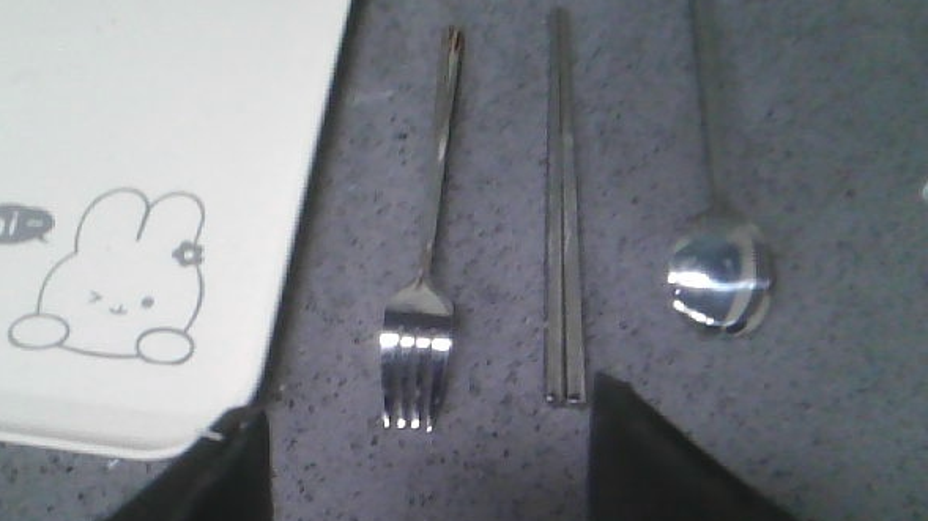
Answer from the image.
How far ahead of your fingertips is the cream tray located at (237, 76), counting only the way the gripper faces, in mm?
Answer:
241 mm
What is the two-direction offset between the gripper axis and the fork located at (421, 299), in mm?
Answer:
Left: 3 mm / down: 47 mm
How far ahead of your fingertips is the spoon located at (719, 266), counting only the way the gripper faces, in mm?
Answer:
170 mm
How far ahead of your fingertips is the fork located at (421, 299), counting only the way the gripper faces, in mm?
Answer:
161 mm
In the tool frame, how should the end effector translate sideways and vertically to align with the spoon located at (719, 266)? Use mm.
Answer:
Right: 107 mm / down: 37 mm
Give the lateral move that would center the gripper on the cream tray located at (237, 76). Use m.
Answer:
Left: 0.083 m
